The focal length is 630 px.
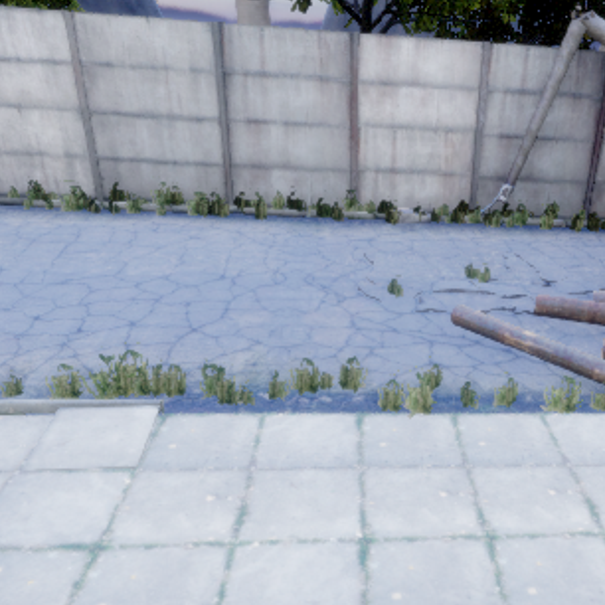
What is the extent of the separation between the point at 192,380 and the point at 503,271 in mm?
6365

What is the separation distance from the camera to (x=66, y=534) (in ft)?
16.8

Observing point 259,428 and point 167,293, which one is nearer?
point 259,428

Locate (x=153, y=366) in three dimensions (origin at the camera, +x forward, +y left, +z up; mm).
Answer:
(7238, 1529, -745)

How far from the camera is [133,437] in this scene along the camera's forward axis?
6.33 metres

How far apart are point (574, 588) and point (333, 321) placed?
557 centimetres

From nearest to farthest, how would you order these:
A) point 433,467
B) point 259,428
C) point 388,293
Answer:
point 433,467
point 259,428
point 388,293

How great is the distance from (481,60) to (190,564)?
13.3 m

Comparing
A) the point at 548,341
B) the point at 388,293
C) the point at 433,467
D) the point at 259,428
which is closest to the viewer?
the point at 433,467

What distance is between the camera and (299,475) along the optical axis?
18.7 feet

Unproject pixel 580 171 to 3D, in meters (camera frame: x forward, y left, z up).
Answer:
(15.10, -6.85, 3.21)

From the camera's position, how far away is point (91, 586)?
15.0 ft

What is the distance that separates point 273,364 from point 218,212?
7.67 m

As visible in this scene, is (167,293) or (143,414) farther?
(167,293)

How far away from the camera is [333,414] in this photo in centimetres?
670

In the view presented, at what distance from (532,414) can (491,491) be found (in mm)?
1577

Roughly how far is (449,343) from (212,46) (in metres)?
9.59

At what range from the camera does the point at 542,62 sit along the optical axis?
47.4ft

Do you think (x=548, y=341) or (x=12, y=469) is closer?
(x=12, y=469)

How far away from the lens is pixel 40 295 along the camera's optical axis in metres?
10.3

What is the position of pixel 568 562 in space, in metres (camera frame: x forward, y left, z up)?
(4.38, -2.05, -2.01)

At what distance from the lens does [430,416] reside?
658 cm

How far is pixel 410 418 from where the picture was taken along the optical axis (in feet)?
21.5
